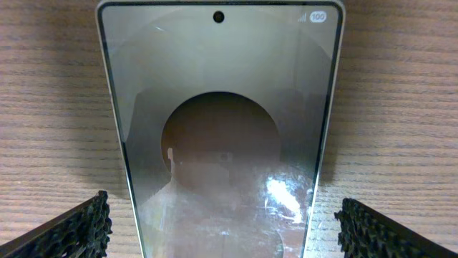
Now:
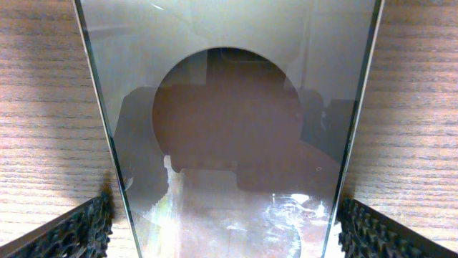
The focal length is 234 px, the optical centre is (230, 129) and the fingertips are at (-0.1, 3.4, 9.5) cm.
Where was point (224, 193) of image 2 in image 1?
[219, 203]
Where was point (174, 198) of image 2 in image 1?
[174, 208]
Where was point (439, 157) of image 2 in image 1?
[393, 172]
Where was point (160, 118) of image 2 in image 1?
[167, 145]
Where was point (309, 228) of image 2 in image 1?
[289, 233]
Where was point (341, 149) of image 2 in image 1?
[313, 167]
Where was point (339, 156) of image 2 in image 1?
[311, 173]
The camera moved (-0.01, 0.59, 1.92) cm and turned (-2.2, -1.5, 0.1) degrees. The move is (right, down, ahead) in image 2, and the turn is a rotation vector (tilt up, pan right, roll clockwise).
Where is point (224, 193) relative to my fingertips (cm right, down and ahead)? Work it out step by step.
In image 1: (219, 203)
Lens distortion: small
Without the rotation = (219, 203) rotated by (2.2, 1.5, -0.1) degrees = (225, 193)
Disparity in x = 225 - 224 = 1 px, too small to triangulate
Depth: about 9.0 cm
Right of the camera = (x - centre x) * depth / focal length = (224 - 230) * 9.0 / 234 = -0.2 cm
Down from the camera = (y - centre y) * depth / focal length = (193 - 129) * 9.0 / 234 = 2.5 cm
Offset = (right, down, depth) - fingertips = (-0.2, 2.5, 9.0) - (-0.1, 3.4, 9.5) = (-0.1, -0.9, -0.5) cm
Would the fingertips close on that exact spot? maybe
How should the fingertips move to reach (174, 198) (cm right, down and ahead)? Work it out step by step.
In image 1: (174, 208)
Lens distortion: small
Without the rotation = (174, 208) rotated by (2.2, 1.5, -0.1) degrees = (181, 198)
Disparity in x = 181 - 174 = 7 px, too small to triangulate
Depth: about 9.1 cm
Right of the camera = (x - centre x) * depth / focal length = (174 - 230) * 9.1 / 234 = -2.2 cm
Down from the camera = (y - centre y) * depth / focal length = (198 - 129) * 9.1 / 234 = 2.7 cm
Offset = (right, down, depth) - fingertips = (-2.2, 2.7, 9.1) - (-0.1, 3.4, 9.5) = (-2.1, -0.7, -0.4) cm
Would the fingertips close on that exact spot? maybe
